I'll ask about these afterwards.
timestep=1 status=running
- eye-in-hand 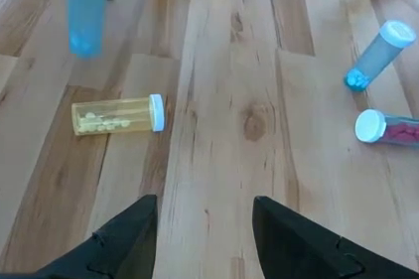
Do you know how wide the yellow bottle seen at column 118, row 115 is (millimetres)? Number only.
25
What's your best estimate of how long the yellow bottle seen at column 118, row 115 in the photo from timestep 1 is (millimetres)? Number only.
66
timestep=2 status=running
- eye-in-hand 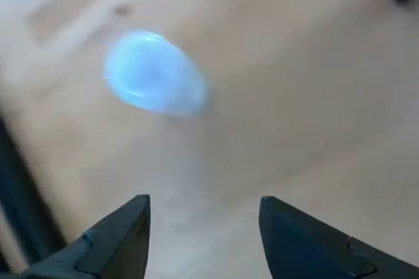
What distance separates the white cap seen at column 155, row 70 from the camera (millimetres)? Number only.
202
